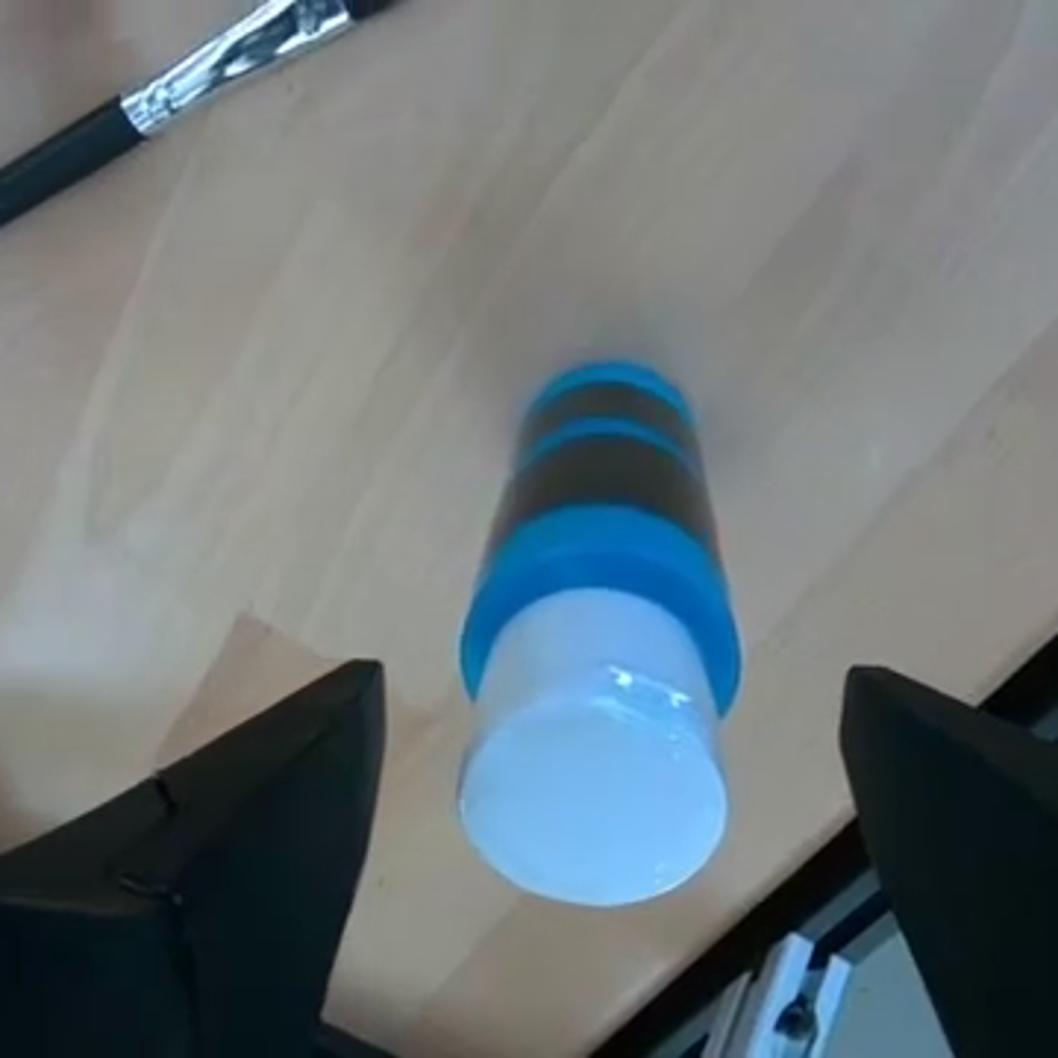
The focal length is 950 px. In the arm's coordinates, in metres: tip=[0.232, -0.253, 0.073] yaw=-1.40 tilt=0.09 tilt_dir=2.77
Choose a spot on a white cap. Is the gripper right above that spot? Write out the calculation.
White cap: at (598, 668)
Going straight down, the gripper lands at: (611, 704)
Offset right in the image ≈ -0.003 m
Offset up in the image ≈ 0.013 m
Image right, in the arm's axes = (cos(yaw), sin(yaw)) = (cos(-1.40), sin(-1.40)) = (0.170, -0.985)
Image up, in the arm's axes = (-sin(yaw), cos(yaw)) = (0.985, 0.170)
Move = offset right × image right + offset up × image up = -0.003 × (0.170, -0.985) + 0.013 × (0.985, 0.170) = (0.012, 0.005) m
New position = tip + move = (0.232, -0.253) + (0.012, 0.005) = (0.244, -0.248) m
Distance to move = √(0.012² + 0.005²) = 0.013 m
Lined up (within 0.02 m)? 0.013 < 0.02, so yes
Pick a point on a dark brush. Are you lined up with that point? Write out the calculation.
Dark brush: at (77, 157)
Going straight down, the gripper lands at: (611, 704)
Offset right in the image ≈ -0.091 m
Offset up in the image ≈ 0.055 m
Image right, in the arm's axes = (cos(yaw), sin(yaw)) = (cos(-1.40), sin(-1.40)) = (0.170, -0.985)
Image up, in the arm's axes = (-sin(yaw), cos(yaw)) = (0.985, 0.170)
Move = offset right × image right + offset up × image up = -0.091 × (0.170, -0.985) + 0.055 × (0.985, 0.170) = (0.039, 0.099) m
New position = tip + move = (0.232, -0.253) + (0.039, 0.099) = (0.271, -0.154) m
Distance to move = √(0.039² + 0.099²) = 0.106 m
Lined up (within 0.02 m)? 0.106 ≥ 0.02, so no
